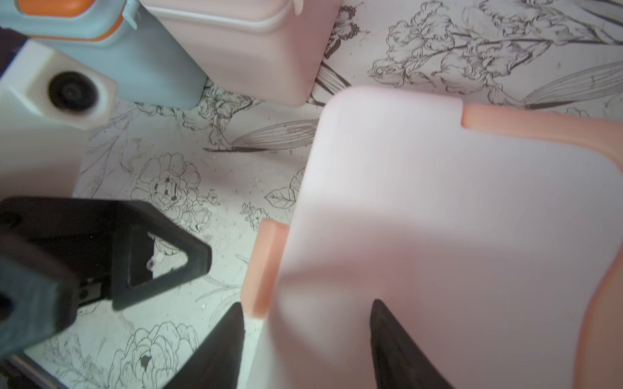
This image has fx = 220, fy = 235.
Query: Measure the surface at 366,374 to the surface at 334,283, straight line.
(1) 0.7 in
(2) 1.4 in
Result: 2
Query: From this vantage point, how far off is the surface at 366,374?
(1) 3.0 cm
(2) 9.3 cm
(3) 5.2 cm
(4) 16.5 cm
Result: 2
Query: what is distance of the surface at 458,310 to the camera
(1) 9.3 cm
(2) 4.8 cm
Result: 1
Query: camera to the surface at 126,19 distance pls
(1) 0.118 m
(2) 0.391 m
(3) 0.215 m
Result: 3
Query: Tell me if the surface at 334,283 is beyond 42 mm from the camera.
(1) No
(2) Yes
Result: 2
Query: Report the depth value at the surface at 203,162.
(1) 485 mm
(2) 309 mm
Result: 2
